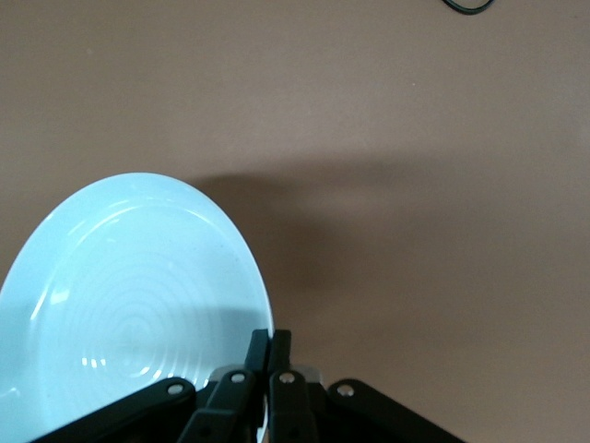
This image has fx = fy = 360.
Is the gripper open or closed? The gripper looks closed, with its two fingertips close together.
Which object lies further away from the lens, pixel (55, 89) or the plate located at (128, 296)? pixel (55, 89)
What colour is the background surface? Brown
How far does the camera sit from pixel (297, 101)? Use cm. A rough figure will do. 31cm
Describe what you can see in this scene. A shiny, round dish with faint concentric rings is at the lower left, with the black gripper at its right edge. Behind it is a plain brown surface with a soft shadow to the right of the dish. A bit of a thin, dark curved object shows at the top edge.
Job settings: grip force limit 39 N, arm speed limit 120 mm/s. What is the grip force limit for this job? The grip force limit is 39 N.
